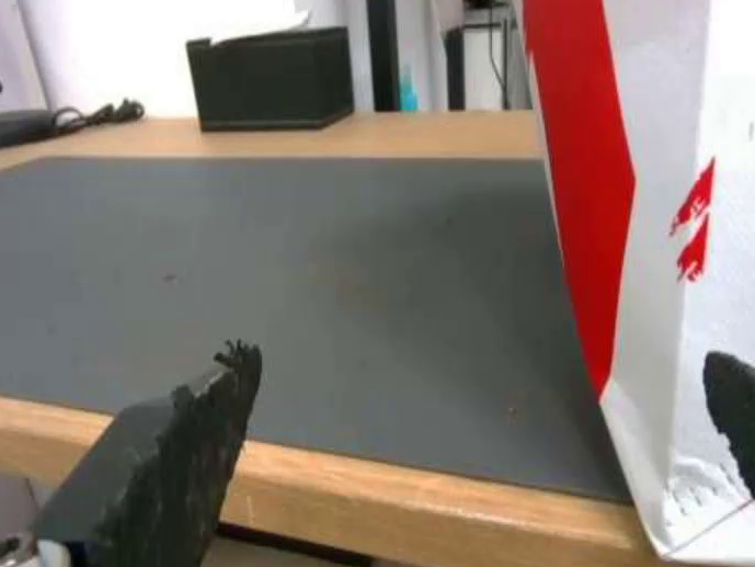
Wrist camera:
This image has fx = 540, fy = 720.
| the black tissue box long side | 22.9 cm |
